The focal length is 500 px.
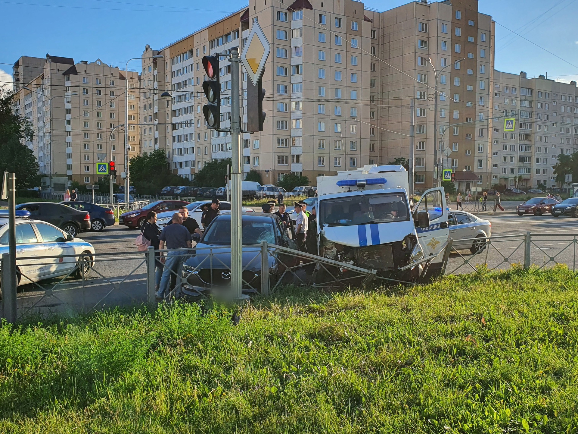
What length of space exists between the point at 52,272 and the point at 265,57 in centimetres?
601

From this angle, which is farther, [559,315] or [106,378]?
[559,315]

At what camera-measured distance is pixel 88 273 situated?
34.9ft

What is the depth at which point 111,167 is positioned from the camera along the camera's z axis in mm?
30828

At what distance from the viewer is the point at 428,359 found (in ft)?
15.9

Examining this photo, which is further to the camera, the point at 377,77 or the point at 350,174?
the point at 377,77

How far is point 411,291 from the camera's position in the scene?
8.16 meters

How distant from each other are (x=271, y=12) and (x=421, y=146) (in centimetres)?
2740

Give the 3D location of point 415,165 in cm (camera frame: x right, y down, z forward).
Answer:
(1780, -729, 6897)

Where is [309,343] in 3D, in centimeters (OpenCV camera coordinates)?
(22, 140, 548)

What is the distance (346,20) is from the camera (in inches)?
2489

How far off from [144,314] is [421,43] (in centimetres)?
6833

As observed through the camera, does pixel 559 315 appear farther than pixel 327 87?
No

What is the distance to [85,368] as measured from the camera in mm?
4695

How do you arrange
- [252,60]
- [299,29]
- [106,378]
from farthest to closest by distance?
[299,29]
[252,60]
[106,378]

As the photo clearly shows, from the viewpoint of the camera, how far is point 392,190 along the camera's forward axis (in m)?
10.3

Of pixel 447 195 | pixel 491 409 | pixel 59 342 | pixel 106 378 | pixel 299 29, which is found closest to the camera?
pixel 491 409

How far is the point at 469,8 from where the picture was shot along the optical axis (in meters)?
69.4

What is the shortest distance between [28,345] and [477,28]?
253 ft

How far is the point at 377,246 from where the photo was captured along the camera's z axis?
29.7ft

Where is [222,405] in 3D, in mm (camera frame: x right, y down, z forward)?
(-544, 1556, 4136)

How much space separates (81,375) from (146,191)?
242ft

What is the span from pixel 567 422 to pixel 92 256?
6.11m
